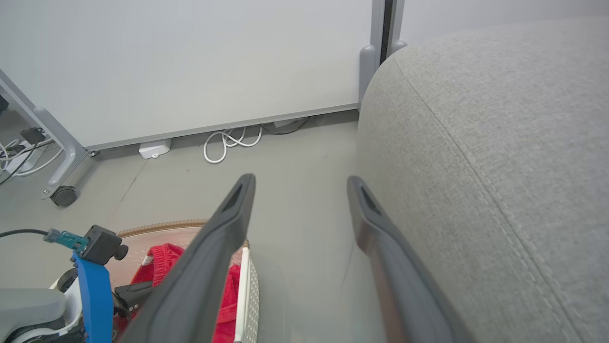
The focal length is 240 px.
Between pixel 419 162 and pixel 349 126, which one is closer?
pixel 419 162

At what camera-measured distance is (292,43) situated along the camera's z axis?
1.889ft

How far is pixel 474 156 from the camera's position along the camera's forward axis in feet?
0.557

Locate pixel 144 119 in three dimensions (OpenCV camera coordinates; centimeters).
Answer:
(-48.7, -15.7, 70.3)

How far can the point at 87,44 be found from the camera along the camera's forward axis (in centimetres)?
53.9

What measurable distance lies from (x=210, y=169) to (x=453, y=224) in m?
0.680

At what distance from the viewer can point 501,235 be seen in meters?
0.135

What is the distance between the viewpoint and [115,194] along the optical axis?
2.280 ft

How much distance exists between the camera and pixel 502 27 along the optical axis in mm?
292

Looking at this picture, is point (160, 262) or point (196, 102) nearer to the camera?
point (160, 262)

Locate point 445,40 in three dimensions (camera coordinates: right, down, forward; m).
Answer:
(0.184, -0.170, 0.294)

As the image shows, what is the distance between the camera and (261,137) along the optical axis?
31.11 inches

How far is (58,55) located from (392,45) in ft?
2.788

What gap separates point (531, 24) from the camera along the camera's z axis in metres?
0.291

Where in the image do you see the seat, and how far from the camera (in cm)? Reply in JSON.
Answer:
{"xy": [500, 142], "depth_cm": 16.4}

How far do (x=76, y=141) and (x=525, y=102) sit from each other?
1.087 meters

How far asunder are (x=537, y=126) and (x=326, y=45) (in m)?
0.524

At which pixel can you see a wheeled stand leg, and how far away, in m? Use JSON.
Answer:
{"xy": [62, 190], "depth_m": 0.669}
